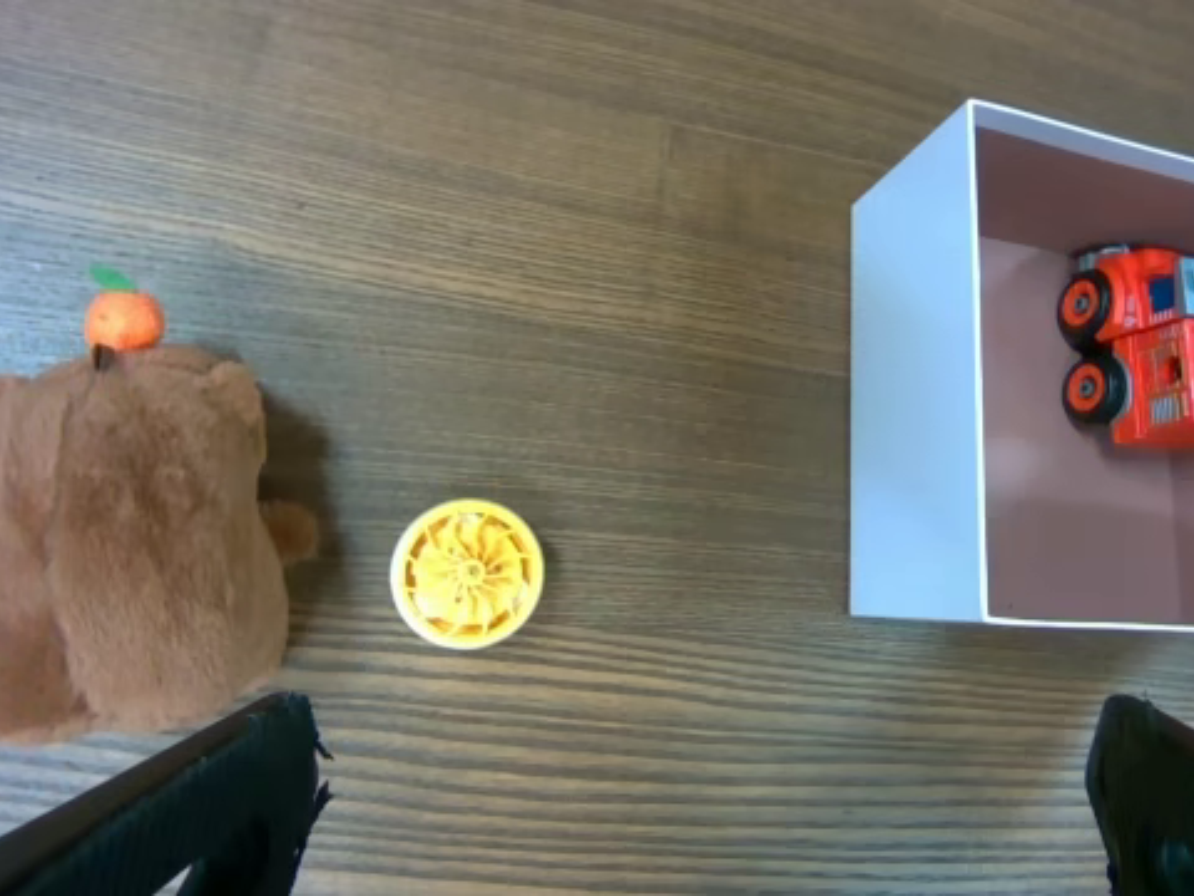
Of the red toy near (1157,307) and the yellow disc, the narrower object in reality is the yellow disc.
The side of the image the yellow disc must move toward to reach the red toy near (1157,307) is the right.
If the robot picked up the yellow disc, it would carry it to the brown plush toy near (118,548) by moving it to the left in the frame.
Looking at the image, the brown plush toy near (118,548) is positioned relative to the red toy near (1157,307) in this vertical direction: down.
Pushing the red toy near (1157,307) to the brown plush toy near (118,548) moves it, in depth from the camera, closer
